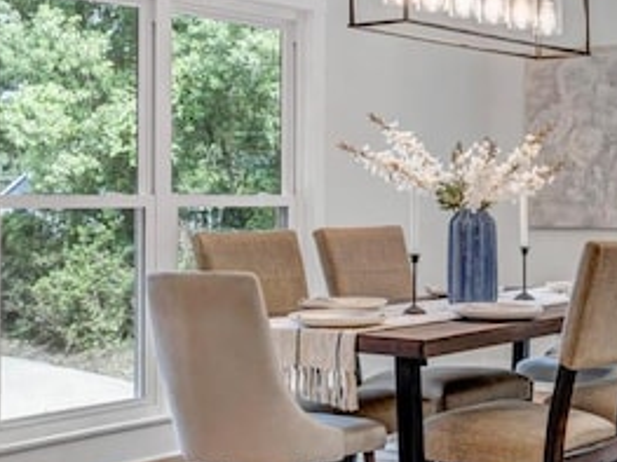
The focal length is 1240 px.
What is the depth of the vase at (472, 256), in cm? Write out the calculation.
Edges: (473, 209), (473, 302)
Physical size ~ 29.9 cm
Size in pixels = 302 - 209 = 93 px
Depth = focal length * physical size / size in pixels = 1240 * 29.9 / 93 = 398.7 cm
